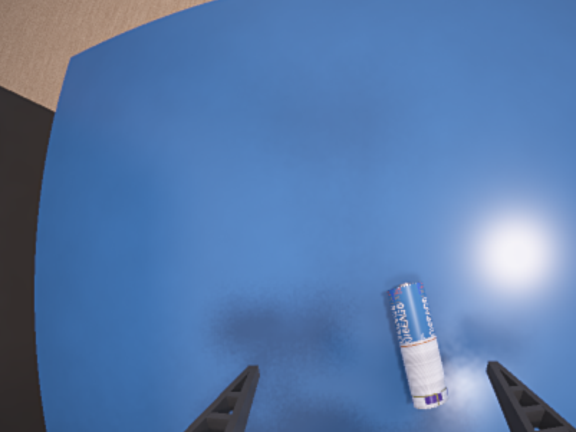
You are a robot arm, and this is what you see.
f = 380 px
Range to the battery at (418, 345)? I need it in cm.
18.3 centimeters
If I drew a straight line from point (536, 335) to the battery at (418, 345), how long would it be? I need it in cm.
7.6 centimeters
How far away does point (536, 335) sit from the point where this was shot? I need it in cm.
18.0 centimeters
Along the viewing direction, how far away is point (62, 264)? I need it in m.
0.308 meters
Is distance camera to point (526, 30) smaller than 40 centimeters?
yes
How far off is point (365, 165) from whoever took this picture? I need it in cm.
23.3 centimeters
